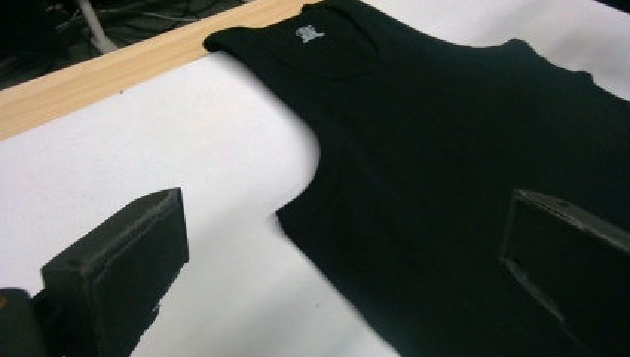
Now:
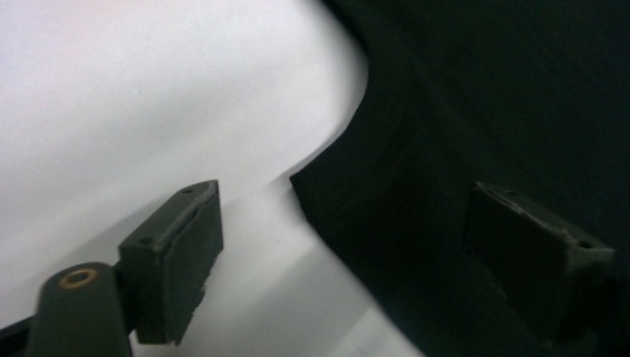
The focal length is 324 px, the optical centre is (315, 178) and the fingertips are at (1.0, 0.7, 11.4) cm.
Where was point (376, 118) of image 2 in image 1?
[325, 178]
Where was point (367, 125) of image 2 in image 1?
[320, 183]
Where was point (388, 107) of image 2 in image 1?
[332, 172]
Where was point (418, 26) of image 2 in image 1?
[355, 122]
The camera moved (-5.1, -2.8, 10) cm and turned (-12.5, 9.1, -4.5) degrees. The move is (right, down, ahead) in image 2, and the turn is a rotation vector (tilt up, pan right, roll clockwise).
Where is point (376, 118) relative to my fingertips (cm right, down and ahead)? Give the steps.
Same point in image 1: (325, 178)
Lens distortion: small
With the camera's turn undone = (325, 178) rotated by (12.5, -9.1, 4.5) degrees = (276, 105)
Disparity in x = 276 - 376 = -100 px
Pixels from centre = 276 - 315 = -39 px
Depth = (focal length * move right - pixels from centre * move ahead) / disparity = (324 * (-5.1) - (-39) * 10) / (-100) = (-1652.4 - (-390)) / (-100) = -1262.4 / (-100) = 12.6 cm
Right of the camera = (x - centre x) * depth / focal length = (376 - 315) * 12.6 / 324 = 2.4 cm
Down from the camera = (y - centre y) * depth / focal length = (118 - 178) * 12.6 / 324 = -2.3 cm
Offset = (right, down, depth) - fingertips = (2.4, -2.3, 12.6) - (1.0, 0.7, 11.4) = (1.4, -3.0, 1.2) cm
Between the fingers? no
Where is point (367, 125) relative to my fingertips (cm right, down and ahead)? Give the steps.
Same point in image 1: (320, 183)
Lens distortion: small
With the camera's turn undone = (320, 183) rotated by (12.5, -9.1, 4.5) degrees = (270, 109)
Disparity in x = 270 - 367 = -97 px
Pixels from centre = 270 - 315 = -45 px
Depth = (focal length * move right - pixels from centre * move ahead) / disparity = (324 * (-5.1) - (-45) * 10) / (-97) = (-1652.4 - (-450)) / (-97) = -1202.4 / (-97) = 12.4 cm
Right of the camera = (x - centre x) * depth / focal length = (367 - 315) * 12.4 / 324 = 2.0 cm
Down from the camera = (y - centre y) * depth / focal length = (125 - 178) * 12.4 / 324 = -2.0 cm
Offset = (right, down, depth) - fingertips = (2.0, -2.0, 12.4) - (1.0, 0.7, 11.4) = (1.0, -2.7, 1.0) cm
Between the fingers? no
